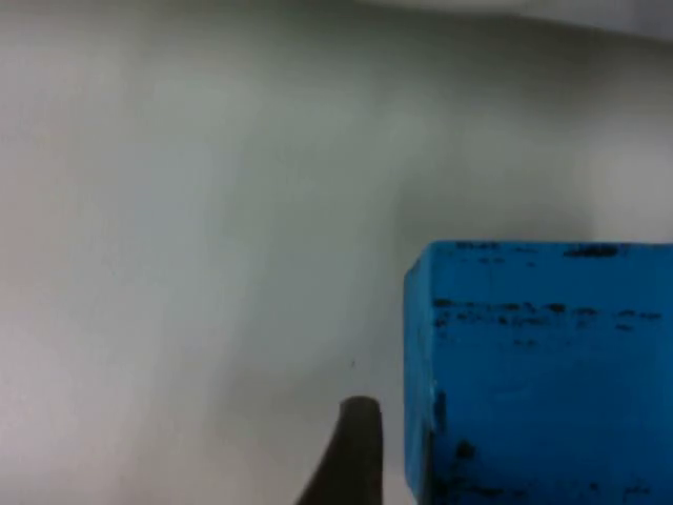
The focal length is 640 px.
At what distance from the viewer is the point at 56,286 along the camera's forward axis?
0.175 meters

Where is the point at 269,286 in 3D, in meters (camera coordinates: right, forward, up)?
(-0.018, 0.175, -0.004)

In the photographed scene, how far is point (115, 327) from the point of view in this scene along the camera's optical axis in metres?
0.173

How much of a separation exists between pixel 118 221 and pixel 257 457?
7.4 centimetres

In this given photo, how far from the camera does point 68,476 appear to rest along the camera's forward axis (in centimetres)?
16.4

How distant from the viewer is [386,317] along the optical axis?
0.173 metres

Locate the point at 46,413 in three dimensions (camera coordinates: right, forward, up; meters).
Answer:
(-0.075, 0.168, -0.037)

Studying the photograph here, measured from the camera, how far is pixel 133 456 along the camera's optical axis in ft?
0.544

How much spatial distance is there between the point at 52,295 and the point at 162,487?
59 millimetres

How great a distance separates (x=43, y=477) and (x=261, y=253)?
0.079 m

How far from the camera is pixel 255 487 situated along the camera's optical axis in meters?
0.164

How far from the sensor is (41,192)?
178mm

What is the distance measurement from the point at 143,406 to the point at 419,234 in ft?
0.283

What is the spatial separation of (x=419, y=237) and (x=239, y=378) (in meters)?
0.062

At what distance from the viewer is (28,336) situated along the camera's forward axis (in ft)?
0.564

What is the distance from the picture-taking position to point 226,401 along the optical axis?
0.169 meters

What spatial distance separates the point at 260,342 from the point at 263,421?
0.021 meters

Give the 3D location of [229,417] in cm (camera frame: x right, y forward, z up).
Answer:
(-2.8, 16.8, -3.8)
